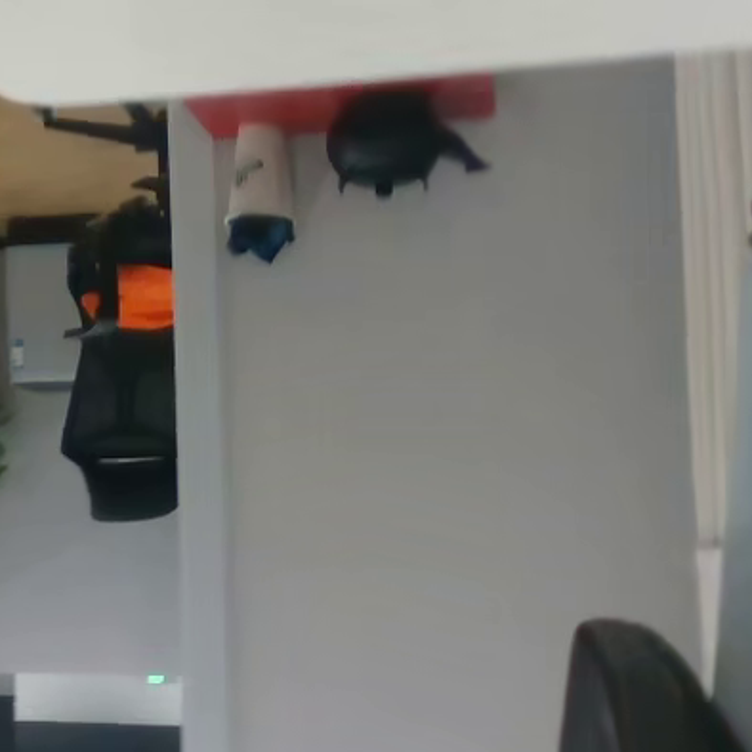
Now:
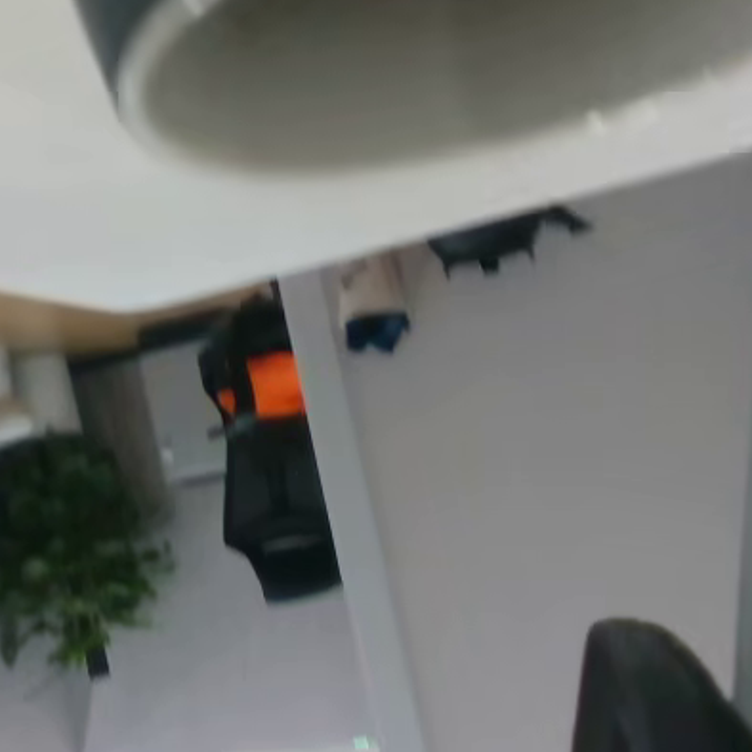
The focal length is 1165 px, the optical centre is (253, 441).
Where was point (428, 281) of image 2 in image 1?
[321, 196]
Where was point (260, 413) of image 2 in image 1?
[122, 322]
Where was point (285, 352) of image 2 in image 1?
[160, 263]
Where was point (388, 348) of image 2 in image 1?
[268, 258]
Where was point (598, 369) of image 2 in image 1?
[467, 314]
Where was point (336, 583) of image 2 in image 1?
[172, 510]
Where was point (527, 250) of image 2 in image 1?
[422, 181]
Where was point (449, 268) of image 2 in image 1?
[344, 185]
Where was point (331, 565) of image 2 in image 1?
[170, 491]
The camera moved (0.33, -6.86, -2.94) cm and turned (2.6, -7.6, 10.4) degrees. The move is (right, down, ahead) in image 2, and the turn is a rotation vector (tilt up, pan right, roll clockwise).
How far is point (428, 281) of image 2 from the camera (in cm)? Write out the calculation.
In image 1: (321, 196)
Lens distortion: small
Corrected for the turn = (321, 196) rotated by (-2.6, 7.6, -10.4) degrees = (435, 225)
Shift in y = 225 - 281 = -56 px
Pixels from centre = 225 - 441 = -216 px
Depth = (focal length * move down - pixels from centre * move ahead) / shift = (1165 * (-6.86) - (-216) * (-2.94)) / (-56) = (-7991.9 - 635.04) / (-56) = -8626.94 / (-56) = 154.1 cm
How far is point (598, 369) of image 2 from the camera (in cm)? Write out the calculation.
In image 1: (467, 314)
Lens distortion: small
Corrected for the turn = (467, 314) rotated by (-2.6, 7.6, -10.4) degrees = (607, 312)
Shift in y = 312 - 369 = -57 px
Pixels from centre = 312 - 441 = -129 px
Depth = (focal length * move down - pixels from centre * move ahead) / shift = (1165 * (-6.86) - (-129) * (-2.94)) / (-57) = (-7991.9 - 379.26) / (-57) = -8371.16 / (-57) = 146.9 cm
